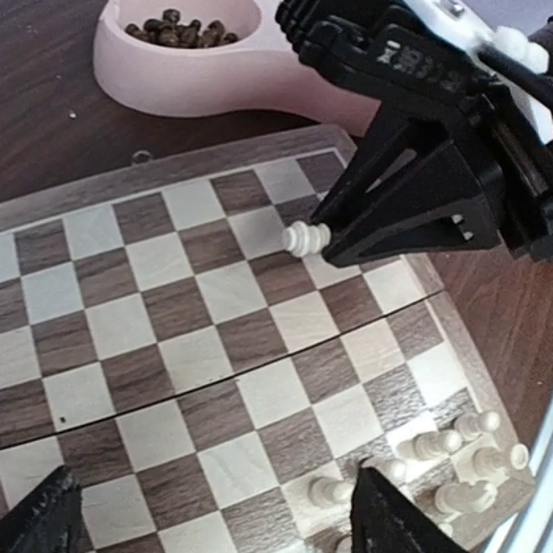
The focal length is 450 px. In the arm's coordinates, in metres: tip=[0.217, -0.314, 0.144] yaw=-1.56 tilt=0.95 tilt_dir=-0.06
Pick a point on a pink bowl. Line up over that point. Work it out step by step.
Pink bowl: pixel (255, 71)
Where the gripper would land: (193, 493)
Offset right in the picture ≈ 0.038 m
Offset up in the picture ≈ 0.279 m
Picture right, in the arm's axes = (cos(yaw), sin(yaw)) = (cos(-1.56), sin(-1.56)) = (0.011, -1.000)
Picture up, in the arm's axes = (-sin(yaw), cos(yaw)) = (1.000, 0.011)
Move = offset right · picture right + offset up · picture up = 0.038 · (0.011, -1.000) + 0.279 · (1.000, 0.011) = (0.279, -0.035) m
Target = tip + move = (0.217, -0.314) + (0.279, -0.035) = (0.496, -0.349) m
Length of the move = √(0.279² + (-0.035)²) = 0.281 m
Already lined up (within 0.02 m)? 0.281 ≥ 0.02, so no
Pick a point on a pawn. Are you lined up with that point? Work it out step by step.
Pawn: pixel (469, 424)
Where the gripper would land: (193, 493)
Offset right in the picture ≈ 0.144 m
Offset up in the picture ≈ 0.024 m
Picture right, in the arm's axes = (cos(yaw), sin(yaw)) = (cos(-1.56), sin(-1.56)) = (0.011, -1.000)
Picture up, in the arm's axes = (-sin(yaw), cos(yaw)) = (1.000, 0.011)
Move = offset right · picture right + offset up · picture up = 0.144 · (0.011, -1.000) + 0.024 · (1.000, 0.011) = (0.026, -0.144) m
Target = tip + move = (0.217, -0.314) + (0.026, -0.144) = (0.243, -0.458) m
Length of the move = √(0.026² + (-0.144)²) = 0.146 m
Lined up (within 0.02 m)? 0.146 ≥ 0.02, so no
